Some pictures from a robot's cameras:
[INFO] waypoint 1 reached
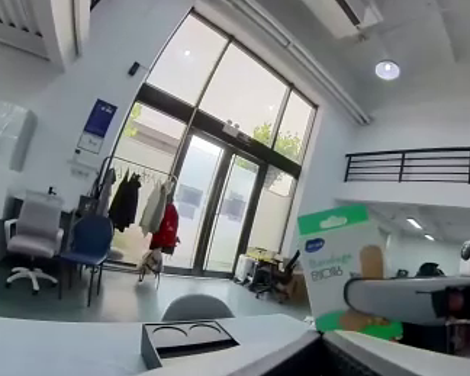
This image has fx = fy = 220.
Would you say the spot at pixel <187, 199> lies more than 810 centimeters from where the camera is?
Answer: No.
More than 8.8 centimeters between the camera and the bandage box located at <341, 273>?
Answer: Yes.
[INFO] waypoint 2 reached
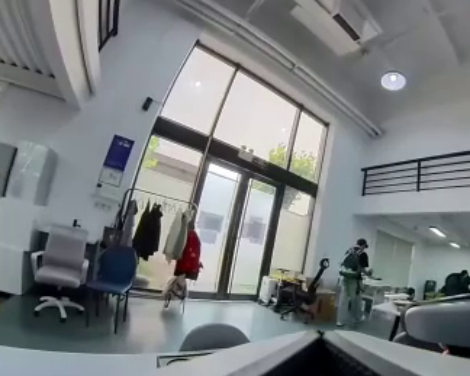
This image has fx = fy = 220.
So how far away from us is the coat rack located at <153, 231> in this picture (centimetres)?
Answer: 321 centimeters.
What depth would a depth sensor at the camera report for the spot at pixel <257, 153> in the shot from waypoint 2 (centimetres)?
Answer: 450 centimeters.
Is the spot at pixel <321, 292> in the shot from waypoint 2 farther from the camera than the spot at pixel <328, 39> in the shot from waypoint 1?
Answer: No.
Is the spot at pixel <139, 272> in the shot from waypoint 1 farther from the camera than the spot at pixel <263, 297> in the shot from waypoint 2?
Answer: No.
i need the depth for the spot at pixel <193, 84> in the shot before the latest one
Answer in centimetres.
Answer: 399 centimeters.
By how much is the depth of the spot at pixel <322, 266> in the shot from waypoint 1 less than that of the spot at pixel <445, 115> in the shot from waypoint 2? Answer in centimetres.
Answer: 328 centimeters.
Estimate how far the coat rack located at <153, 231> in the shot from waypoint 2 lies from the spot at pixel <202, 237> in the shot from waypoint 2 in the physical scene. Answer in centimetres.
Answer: 94 centimeters.
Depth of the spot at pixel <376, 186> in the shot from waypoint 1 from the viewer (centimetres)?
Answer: 444 centimeters.
